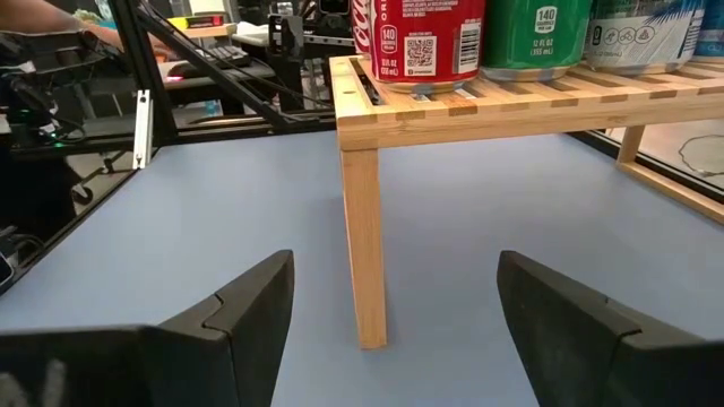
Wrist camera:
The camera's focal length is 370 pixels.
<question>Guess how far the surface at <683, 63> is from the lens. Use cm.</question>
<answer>23.6</answer>
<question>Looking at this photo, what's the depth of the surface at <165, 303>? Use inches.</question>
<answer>12.6</answer>
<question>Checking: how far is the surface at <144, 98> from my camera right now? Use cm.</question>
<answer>66.8</answer>
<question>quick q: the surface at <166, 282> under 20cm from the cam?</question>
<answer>no</answer>
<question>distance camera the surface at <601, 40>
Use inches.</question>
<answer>9.0</answer>
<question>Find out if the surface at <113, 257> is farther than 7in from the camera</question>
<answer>yes</answer>
